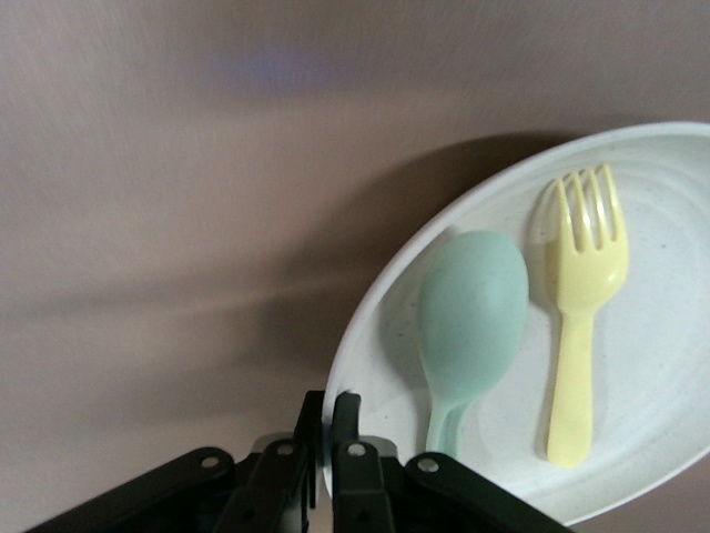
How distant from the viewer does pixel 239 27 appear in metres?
0.11

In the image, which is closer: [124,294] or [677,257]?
[124,294]

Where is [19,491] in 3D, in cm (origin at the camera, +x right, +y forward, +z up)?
(-14.1, 17.9, -9.2)

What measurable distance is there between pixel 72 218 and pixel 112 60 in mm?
48

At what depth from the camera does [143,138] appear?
11.9 centimetres

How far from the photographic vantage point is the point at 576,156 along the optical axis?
0.13 meters

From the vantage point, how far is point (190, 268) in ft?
0.46

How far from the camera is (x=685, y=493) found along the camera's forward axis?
262 millimetres

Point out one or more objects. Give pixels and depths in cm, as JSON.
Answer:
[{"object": "plate", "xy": [655, 444], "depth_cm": 20.1}, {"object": "spoon", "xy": [470, 322], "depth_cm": 13.1}]

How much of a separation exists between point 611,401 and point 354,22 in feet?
0.63

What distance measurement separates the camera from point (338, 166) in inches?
5.18

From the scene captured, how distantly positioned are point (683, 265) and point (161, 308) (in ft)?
0.64

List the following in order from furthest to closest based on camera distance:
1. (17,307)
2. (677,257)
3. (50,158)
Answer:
(677,257)
(17,307)
(50,158)

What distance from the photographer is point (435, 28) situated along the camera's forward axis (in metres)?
0.12

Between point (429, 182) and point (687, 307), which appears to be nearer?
point (429, 182)

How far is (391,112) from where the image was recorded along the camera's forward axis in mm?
126

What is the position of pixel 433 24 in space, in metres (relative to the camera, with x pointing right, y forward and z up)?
(0.020, 0.116, 0.067)

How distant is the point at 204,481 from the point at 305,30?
11.7cm
